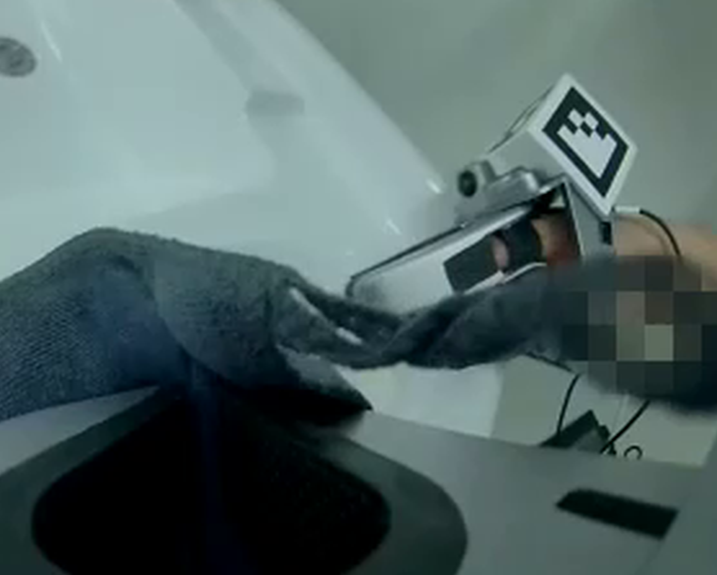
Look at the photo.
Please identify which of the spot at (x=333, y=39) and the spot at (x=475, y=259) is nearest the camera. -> The spot at (x=475, y=259)
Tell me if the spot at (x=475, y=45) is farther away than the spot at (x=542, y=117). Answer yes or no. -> Yes
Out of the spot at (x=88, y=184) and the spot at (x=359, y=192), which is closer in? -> The spot at (x=88, y=184)
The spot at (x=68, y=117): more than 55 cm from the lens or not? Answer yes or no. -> No
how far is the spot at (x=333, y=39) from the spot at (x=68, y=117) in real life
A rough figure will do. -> 41 cm
